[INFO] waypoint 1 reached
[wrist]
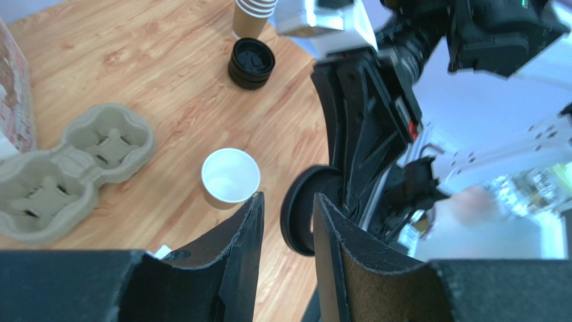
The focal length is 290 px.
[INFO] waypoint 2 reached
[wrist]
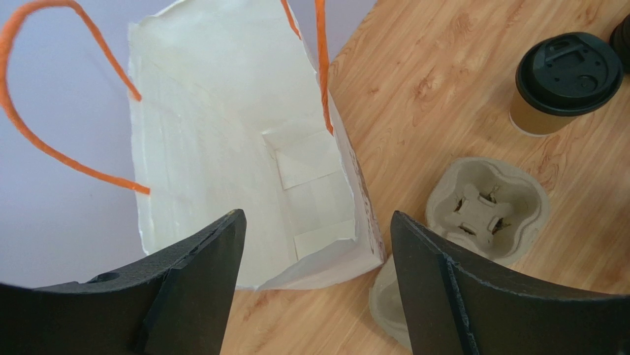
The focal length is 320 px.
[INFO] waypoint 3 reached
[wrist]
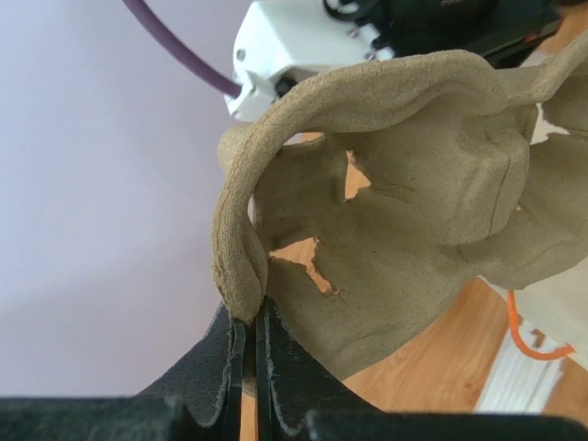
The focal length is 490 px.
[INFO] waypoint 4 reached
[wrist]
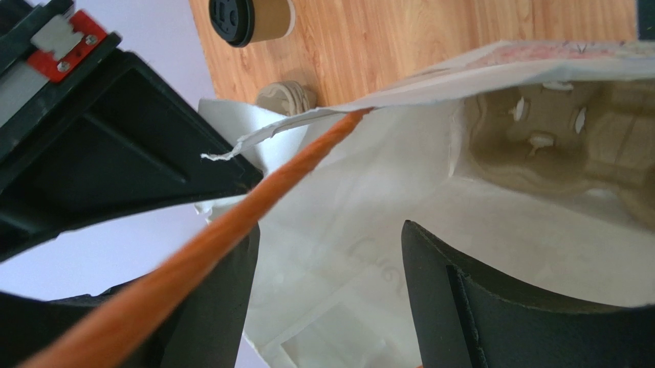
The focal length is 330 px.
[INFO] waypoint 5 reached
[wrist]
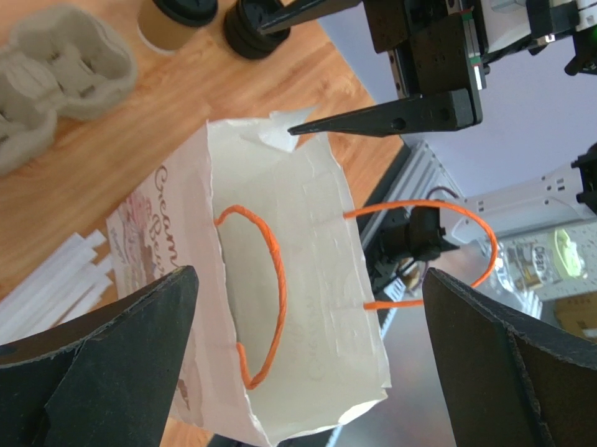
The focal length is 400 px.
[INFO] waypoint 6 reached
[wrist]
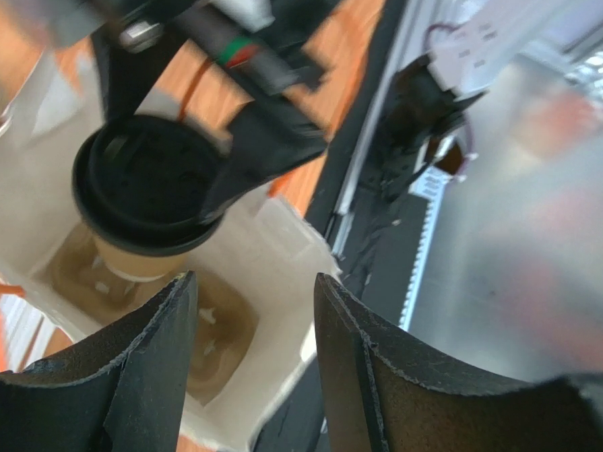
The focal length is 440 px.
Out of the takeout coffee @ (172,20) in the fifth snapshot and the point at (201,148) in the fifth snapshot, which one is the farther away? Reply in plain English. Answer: The takeout coffee @ (172,20) in the fifth snapshot sits farther back.
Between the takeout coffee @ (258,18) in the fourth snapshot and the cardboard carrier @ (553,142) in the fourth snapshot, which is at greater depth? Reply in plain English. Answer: The takeout coffee is the farther one.
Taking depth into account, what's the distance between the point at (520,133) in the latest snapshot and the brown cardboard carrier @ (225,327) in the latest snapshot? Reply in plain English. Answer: approx 54 centimetres
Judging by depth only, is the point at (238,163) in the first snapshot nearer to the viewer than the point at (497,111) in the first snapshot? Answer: yes
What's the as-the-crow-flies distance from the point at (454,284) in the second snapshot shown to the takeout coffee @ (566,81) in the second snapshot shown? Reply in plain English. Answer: 33 centimetres
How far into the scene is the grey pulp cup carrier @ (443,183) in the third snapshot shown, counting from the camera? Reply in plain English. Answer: Somewhere near 16 centimetres.
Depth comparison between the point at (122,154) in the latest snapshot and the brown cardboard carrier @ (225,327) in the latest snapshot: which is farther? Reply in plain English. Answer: The brown cardboard carrier @ (225,327) in the latest snapshot is the more distant one.
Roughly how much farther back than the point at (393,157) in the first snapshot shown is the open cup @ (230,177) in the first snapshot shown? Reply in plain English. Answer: Roughly 25 centimetres farther from the camera.
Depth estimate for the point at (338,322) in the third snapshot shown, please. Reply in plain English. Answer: The camera is 16 centimetres from the point at (338,322) in the third snapshot shown.
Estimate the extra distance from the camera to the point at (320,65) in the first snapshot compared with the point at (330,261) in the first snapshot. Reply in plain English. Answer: By about 16 centimetres.
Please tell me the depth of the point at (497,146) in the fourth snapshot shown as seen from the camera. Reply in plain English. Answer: I'd estimate 32 centimetres.
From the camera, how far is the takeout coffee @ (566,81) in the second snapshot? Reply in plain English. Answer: It's 31 centimetres away.
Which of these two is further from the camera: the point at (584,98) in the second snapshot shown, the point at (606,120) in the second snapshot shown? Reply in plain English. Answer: The farther one is the point at (606,120) in the second snapshot shown.
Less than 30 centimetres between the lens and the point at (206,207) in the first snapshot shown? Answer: no
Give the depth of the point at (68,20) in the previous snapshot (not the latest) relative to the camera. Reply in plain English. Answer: About 43 centimetres from the camera.
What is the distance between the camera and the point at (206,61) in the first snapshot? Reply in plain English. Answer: It's roughly 63 centimetres from the lens.
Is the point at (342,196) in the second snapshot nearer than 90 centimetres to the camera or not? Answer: yes
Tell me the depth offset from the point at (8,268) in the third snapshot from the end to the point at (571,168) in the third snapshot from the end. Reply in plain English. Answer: Approximately -23 centimetres.
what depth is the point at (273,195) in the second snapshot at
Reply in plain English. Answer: Somewhere near 41 centimetres.
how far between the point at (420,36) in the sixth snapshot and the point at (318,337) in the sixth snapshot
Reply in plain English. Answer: approx 68 centimetres
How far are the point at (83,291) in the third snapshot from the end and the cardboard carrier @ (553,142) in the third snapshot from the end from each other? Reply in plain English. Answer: Best guess: 73 centimetres.
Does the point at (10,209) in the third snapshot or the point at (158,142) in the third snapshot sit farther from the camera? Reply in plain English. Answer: Probably the point at (158,142) in the third snapshot.
